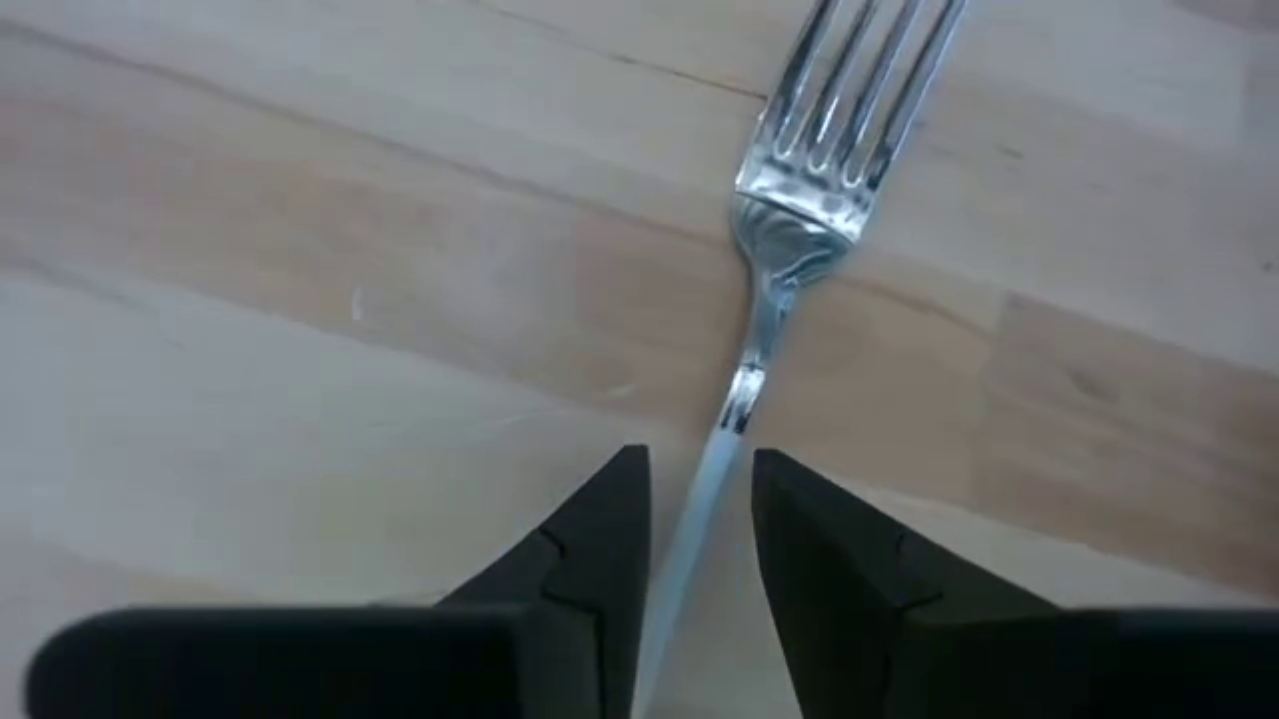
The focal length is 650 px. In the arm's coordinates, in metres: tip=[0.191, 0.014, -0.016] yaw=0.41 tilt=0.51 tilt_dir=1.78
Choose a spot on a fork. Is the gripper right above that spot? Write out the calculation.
Fork: at (820, 160)
Where the gripper would land: (704, 474)
Offset right in the image: about 0.023 m
Offset up in the image: about 0.058 m
Image right, in the arm's axes = (cos(yaw), sin(yaw)) = (cos(0.41), sin(0.41)) = (0.917, 0.399)
Image up, in the arm's axes = (-sin(yaw), cos(yaw)) = (-0.399, 0.917)
Move = offset right * image right + offset up * image up = 0.023 * (0.917, 0.399) + 0.058 * (-0.399, 0.917) = (-0.002, 0.062) m
Goal = tip + move = (0.191, 0.014) + (-0.002, 0.062) = (0.189, 0.076) m
Length of the move = sqrt((-0.002)^2 + 0.062^2) = 0.062 m
Lined up (within 0.02 m)? 0.062 >= 0.02, so no
